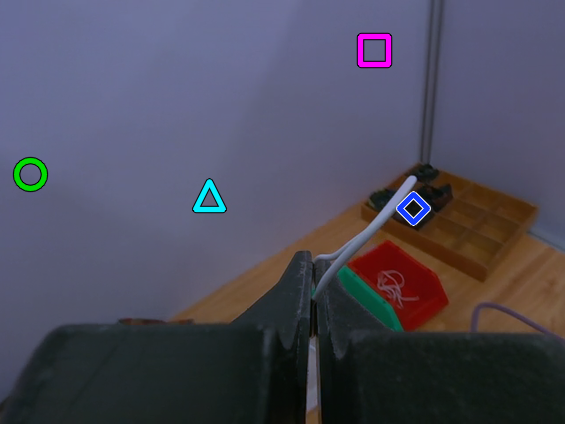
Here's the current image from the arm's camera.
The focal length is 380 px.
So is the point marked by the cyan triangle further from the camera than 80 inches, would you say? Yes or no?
no

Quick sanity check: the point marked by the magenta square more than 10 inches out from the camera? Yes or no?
yes

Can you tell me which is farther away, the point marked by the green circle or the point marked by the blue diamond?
the point marked by the blue diamond

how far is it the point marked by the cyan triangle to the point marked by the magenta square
19.4 inches

